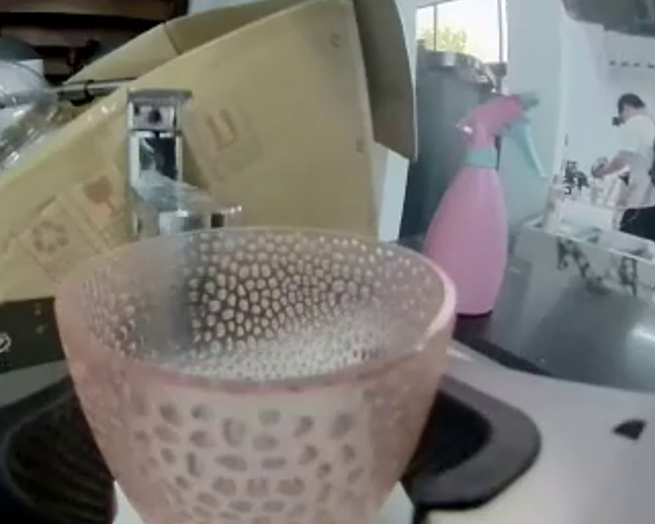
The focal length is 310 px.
Is the spot at (453, 138) nearer than 80 in to the camera or not? Answer yes or no. Answer: yes
Is the spot at (518, 37) at a shallower depth than the spot at (295, 37)? Answer yes or no. Answer: no
What's the range from the camera to the spot at (215, 93)? Use inches. Reply in plain English. Answer: Around 8.7 in.
Where along the depth axis is the spot at (355, 99), counting from the camera? Use inches. Reply in plain English. Answer: Depth: 12.1 in.
Compare the spot at (525, 138) with the spot at (441, 146): which one is closer to the camera? Reply in plain English. Answer: The spot at (525, 138).
